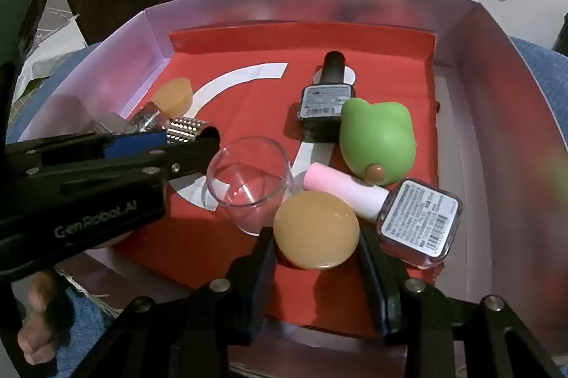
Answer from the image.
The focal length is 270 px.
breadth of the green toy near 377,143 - 3.7 centimeters.
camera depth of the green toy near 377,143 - 12.0 centimeters.
